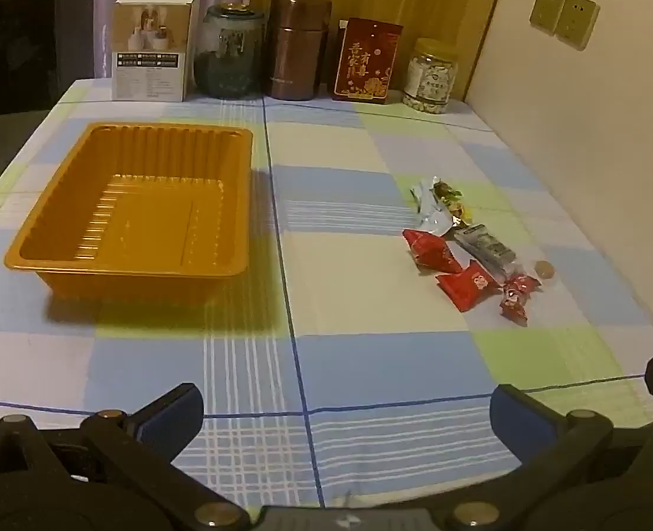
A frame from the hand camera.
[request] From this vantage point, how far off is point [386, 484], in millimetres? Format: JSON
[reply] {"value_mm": 292}
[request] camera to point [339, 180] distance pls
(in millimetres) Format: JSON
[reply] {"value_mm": 594}
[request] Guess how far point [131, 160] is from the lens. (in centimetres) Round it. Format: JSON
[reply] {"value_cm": 52}
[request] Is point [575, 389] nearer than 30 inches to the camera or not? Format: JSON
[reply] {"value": true}
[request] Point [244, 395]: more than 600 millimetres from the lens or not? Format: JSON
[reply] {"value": false}
